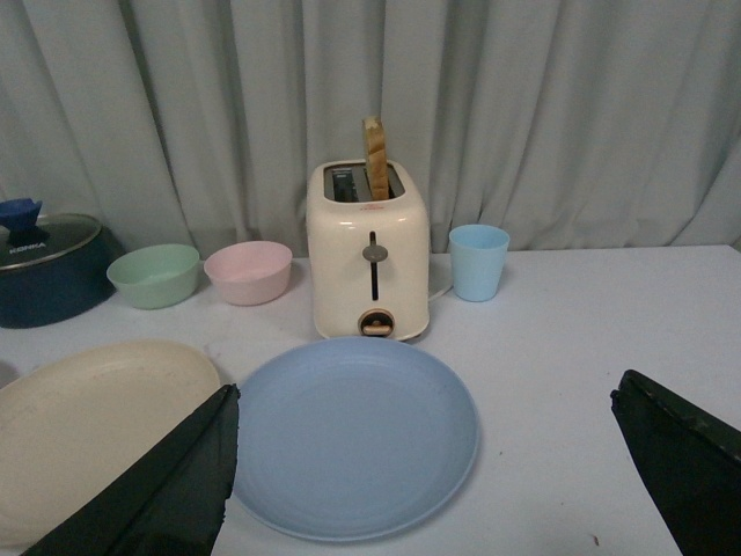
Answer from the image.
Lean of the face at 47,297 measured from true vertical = 5°
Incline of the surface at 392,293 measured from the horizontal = 87°
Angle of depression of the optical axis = 30°
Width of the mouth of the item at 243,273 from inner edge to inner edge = 4.4 inches
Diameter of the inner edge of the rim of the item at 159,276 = 4.3 inches
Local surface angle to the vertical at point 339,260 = 4°
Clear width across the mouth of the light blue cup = 2.9 inches
